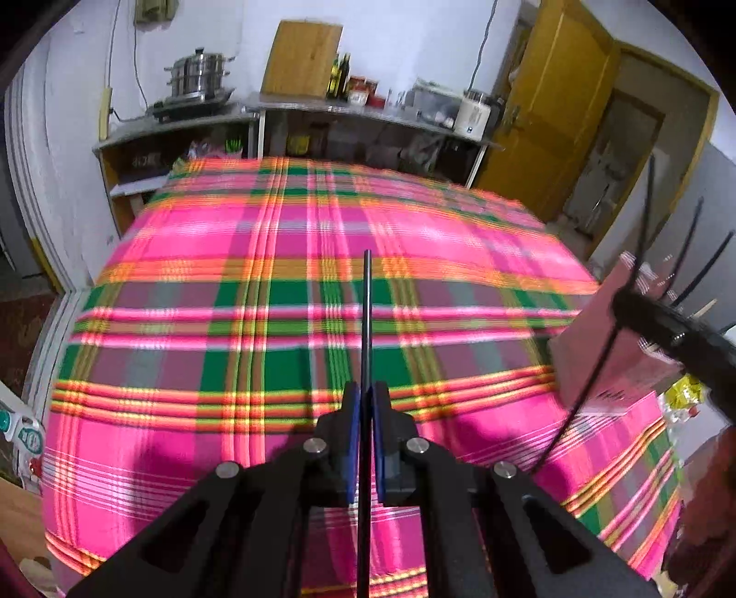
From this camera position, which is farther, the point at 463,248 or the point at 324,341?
the point at 463,248

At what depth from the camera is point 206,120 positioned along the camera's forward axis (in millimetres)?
715

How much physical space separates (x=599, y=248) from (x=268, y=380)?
10.875 ft

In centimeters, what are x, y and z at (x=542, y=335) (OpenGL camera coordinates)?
(20.6, -2.2, -28.1)

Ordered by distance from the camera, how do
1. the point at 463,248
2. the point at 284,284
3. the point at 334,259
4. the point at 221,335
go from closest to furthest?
1. the point at 221,335
2. the point at 284,284
3. the point at 334,259
4. the point at 463,248

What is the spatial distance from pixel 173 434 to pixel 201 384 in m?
0.04

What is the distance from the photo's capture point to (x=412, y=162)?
1.38 metres

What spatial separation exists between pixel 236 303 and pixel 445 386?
18.5 centimetres

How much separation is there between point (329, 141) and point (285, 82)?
402 millimetres

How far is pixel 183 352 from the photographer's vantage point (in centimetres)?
18.5

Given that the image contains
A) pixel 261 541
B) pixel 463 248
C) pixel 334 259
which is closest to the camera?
pixel 261 541

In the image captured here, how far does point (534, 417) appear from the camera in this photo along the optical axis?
208 millimetres

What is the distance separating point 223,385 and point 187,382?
28mm

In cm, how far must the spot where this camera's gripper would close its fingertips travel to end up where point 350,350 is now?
9.0

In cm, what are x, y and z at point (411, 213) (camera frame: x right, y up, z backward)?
(6.8, 14.6, -38.0)

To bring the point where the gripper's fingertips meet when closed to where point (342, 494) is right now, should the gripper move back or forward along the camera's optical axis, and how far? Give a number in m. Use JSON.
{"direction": "back", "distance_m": 0.064}

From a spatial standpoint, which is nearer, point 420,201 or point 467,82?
point 420,201

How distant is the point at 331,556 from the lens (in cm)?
12.2

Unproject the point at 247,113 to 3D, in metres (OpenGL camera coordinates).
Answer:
(-0.422, 0.739, -0.772)

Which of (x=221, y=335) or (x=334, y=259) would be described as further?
(x=334, y=259)

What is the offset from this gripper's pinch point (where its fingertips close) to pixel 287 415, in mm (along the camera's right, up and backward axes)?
(-51, -31, -46)

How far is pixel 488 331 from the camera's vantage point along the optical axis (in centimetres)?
26.2

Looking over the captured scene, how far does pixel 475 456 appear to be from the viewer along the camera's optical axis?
180 mm

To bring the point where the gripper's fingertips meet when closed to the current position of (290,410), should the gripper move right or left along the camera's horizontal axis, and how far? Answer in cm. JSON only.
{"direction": "left", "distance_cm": 4.9}

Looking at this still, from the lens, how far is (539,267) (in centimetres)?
38.3

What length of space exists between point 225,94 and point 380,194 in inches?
36.72

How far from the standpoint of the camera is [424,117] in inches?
44.51
